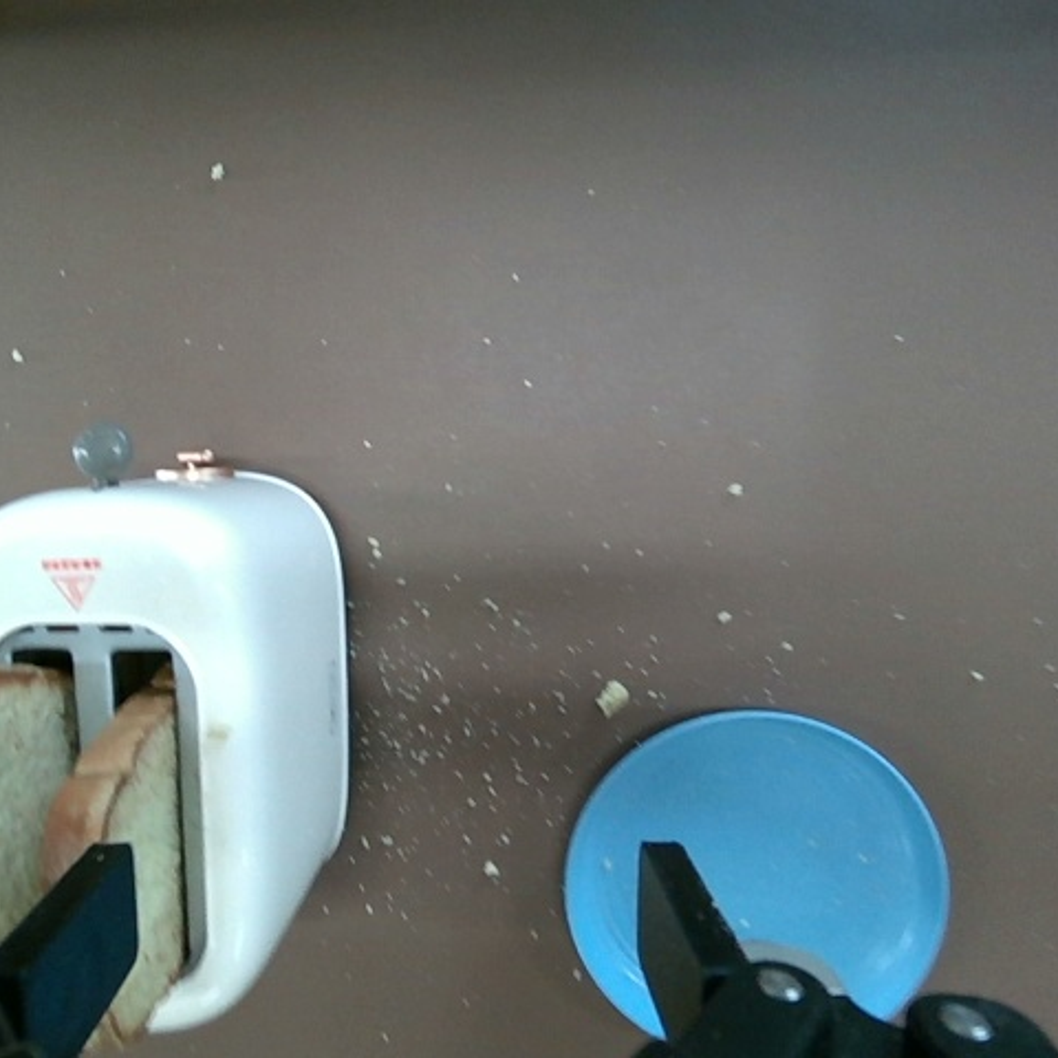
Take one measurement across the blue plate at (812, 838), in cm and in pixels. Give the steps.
Actual span ~ 19.7 cm
Edges: (566, 886), (942, 852)
Apparent span = sqrt((942 - 566)**2 + (886 - 852)**2) = 378 px
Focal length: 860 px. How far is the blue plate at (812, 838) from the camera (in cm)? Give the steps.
Depth = focal length * actual span / apparent span = 860 * 19.7 / 378 = 44.8 cm
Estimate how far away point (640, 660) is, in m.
0.472
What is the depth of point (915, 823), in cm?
44.6
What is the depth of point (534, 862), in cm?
49.0
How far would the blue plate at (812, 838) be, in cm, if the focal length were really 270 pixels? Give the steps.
Depth = focal length * actual span / apparent span = 270 * 19.7 / 378 = 14.1 cm
